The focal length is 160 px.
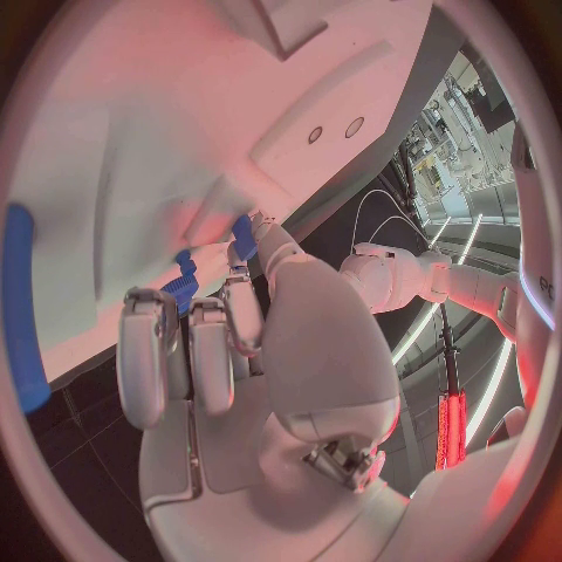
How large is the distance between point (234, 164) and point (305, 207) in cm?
19.6

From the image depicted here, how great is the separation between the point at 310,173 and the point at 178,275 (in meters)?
0.159

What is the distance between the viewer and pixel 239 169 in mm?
87

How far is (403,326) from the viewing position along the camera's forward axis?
1.088 m

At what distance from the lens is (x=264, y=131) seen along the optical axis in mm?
74

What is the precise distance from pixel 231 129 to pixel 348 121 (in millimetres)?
95

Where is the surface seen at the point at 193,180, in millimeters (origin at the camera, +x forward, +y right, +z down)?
(71, -43, -42)

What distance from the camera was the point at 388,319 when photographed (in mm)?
1076

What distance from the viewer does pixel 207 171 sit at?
72mm

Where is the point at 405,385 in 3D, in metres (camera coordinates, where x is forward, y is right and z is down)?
(2.067, 2.393, 1.551)

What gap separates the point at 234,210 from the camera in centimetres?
11.2

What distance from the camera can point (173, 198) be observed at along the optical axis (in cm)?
6.9

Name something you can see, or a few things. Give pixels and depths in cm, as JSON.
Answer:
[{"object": "board", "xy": [176, 130], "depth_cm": 4.3}]

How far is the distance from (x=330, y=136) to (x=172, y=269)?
0.164 metres

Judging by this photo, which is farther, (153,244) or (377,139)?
(377,139)

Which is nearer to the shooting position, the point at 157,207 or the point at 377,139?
the point at 157,207

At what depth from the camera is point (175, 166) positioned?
0.055 metres

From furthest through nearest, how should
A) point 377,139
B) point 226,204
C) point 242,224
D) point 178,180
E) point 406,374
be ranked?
point 406,374, point 377,139, point 242,224, point 226,204, point 178,180
